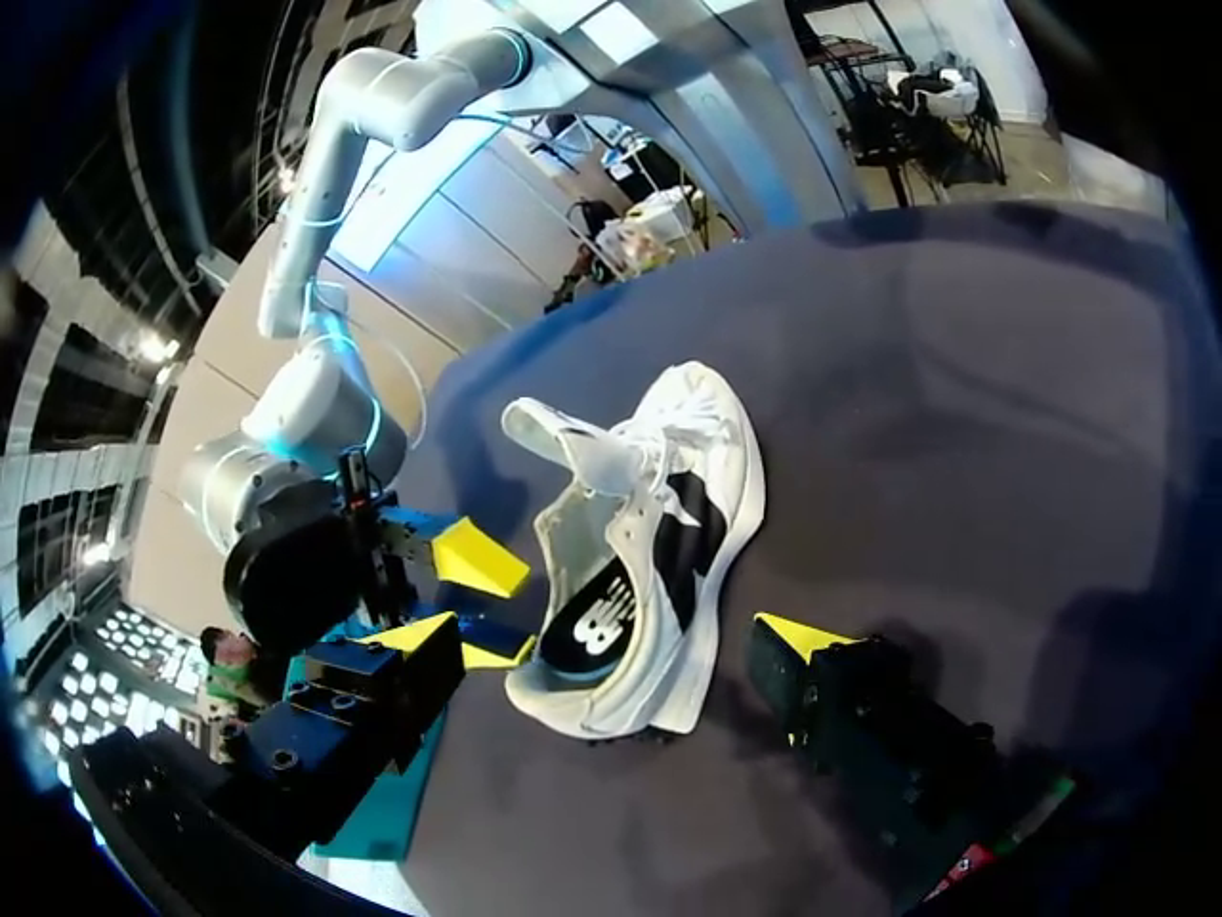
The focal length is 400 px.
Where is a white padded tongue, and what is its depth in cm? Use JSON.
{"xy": [600, 459], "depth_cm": 19.4}
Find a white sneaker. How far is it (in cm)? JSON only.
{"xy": [652, 524], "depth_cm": 21.9}
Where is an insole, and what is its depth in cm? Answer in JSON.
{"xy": [583, 644], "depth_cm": 21.7}
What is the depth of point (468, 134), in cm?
133.3
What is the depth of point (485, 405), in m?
0.70
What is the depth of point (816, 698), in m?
0.06
